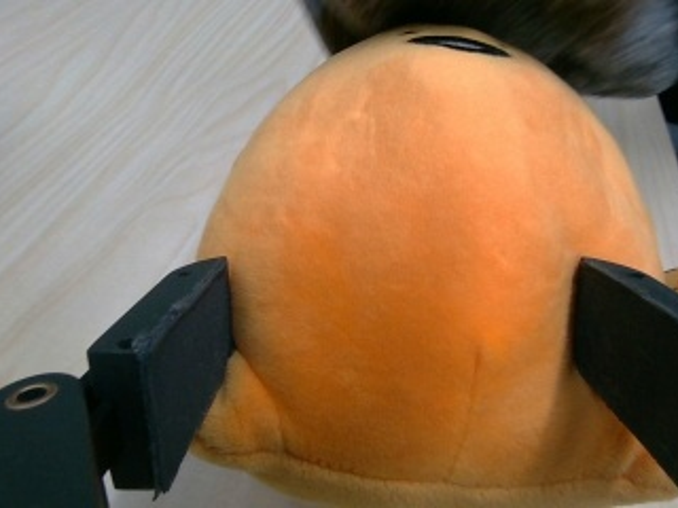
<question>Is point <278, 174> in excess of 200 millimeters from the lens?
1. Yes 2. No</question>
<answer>2</answer>
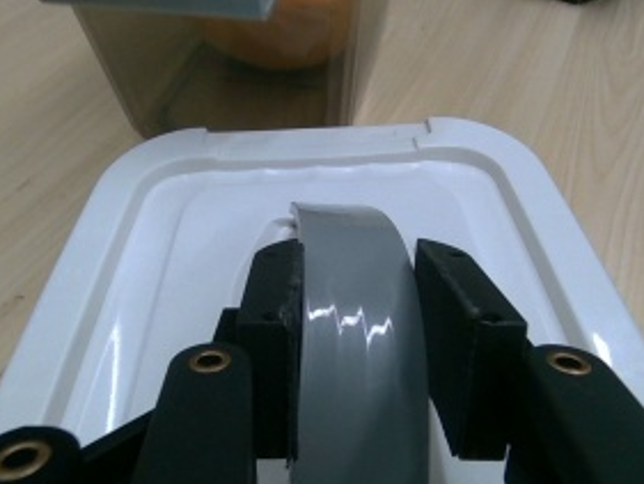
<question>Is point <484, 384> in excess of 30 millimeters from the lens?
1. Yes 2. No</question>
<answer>1</answer>
